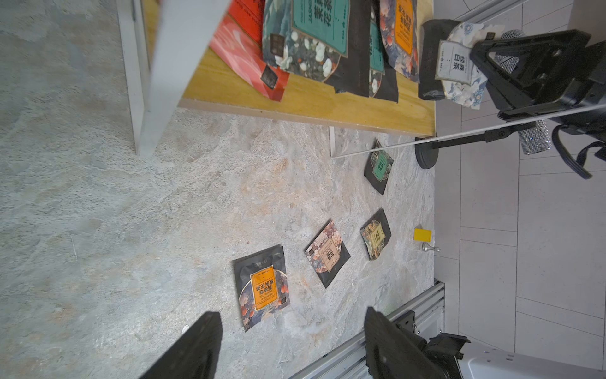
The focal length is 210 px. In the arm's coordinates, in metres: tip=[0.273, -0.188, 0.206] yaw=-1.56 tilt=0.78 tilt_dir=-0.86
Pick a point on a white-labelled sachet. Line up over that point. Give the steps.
White-labelled sachet: pixel (456, 62)
Where the gripper would land: (195, 246)
Gap right in the image ≈ 0.241 m
Gap up in the image ≈ 0.198 m
Image right, in the arm's axes = (cos(yaw), sin(yaw)) = (cos(-1.56), sin(-1.56)) = (0.011, -1.000)
Image up, in the arm's axes = (-sin(yaw), cos(yaw)) = (1.000, 0.011)
Move = gap right × image right + gap up × image up = 0.241 × (0.011, -1.000) + 0.198 × (1.000, 0.011) = (0.201, -0.239) m
Target = tip + move = (0.273, -0.188) + (0.201, -0.239) = (0.474, -0.427) m
Length of the move = √(0.201² + (-0.239)²) = 0.312 m
Lined up to begin with (within 0.02 m)? 0.312 ≥ 0.02, so no
